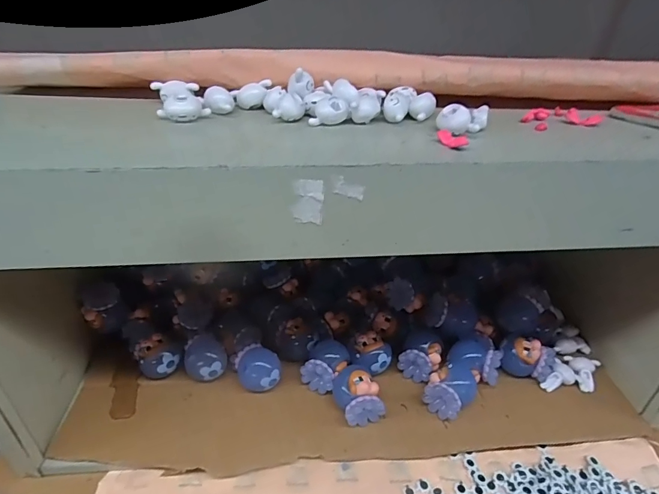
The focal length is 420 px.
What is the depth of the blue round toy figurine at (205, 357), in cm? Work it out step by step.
Endpoints: (205, 332), (205, 382)
Actual size ≈ 5.2 cm
Apparent size = 382 − 332 = 50 px
Distance = focal length × actual size ÷ apparent size = 420 × 5.2 ÷ 50 = 43.7 cm
